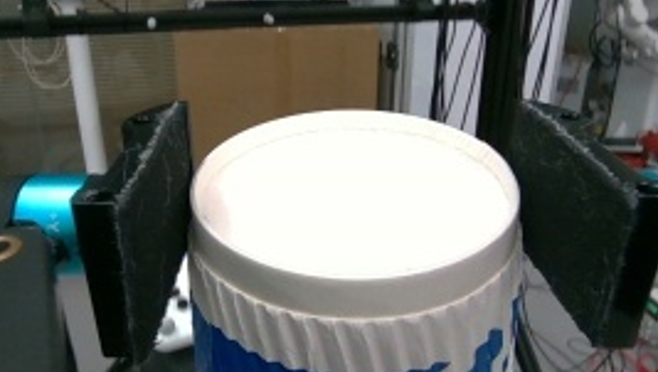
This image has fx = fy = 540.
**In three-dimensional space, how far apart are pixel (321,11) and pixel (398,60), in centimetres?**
86.2

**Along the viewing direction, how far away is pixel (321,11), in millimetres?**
1217

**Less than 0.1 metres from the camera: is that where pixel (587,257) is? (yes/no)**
yes

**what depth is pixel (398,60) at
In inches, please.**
79.9

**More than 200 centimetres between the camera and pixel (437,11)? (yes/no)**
no

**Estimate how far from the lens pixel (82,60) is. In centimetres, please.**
202.2

